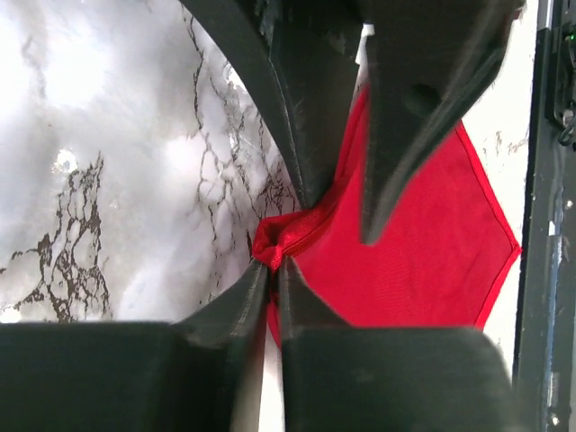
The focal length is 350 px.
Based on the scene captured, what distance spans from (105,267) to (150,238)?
0.021 metres

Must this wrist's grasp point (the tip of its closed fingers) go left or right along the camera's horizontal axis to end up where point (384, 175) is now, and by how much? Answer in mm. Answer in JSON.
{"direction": "right", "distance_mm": 34}

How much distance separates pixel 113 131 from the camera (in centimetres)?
14.6

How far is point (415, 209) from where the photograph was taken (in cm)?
25.4

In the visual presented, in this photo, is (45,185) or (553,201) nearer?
(45,185)

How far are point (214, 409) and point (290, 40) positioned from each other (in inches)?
3.29

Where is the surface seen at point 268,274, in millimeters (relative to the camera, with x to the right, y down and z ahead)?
(-8, 19, 126)

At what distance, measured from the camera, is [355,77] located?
13.3cm

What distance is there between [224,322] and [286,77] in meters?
0.064

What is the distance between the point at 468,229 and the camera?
0.285m

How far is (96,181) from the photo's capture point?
0.142 m

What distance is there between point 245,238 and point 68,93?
0.318 ft

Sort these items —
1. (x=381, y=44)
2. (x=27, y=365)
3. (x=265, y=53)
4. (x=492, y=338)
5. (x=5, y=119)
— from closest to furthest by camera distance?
(x=27, y=365) < (x=381, y=44) < (x=265, y=53) < (x=5, y=119) < (x=492, y=338)

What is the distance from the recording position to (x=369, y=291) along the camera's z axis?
0.224 meters

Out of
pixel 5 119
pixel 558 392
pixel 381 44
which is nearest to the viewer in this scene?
pixel 381 44

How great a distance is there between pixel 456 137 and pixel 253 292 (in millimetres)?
248

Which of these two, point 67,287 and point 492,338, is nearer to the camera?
point 67,287

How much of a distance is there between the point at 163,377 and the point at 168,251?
5.04 inches

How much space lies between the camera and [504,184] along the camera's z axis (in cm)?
33.5

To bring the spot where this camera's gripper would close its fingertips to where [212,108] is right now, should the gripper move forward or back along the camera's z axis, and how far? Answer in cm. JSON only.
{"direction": "forward", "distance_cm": 2.1}

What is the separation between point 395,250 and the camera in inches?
9.44

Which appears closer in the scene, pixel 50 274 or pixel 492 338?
pixel 50 274

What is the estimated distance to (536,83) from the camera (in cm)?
38.4

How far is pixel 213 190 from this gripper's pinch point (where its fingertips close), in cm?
4.9

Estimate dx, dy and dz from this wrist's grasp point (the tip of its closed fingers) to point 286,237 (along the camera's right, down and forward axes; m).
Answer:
(0.005, -0.012, -0.011)

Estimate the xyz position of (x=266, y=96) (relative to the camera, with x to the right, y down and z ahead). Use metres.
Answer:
(-0.007, -0.036, 0.102)

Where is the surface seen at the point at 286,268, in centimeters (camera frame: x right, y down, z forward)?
(-0.1, 1.7, 12.4)
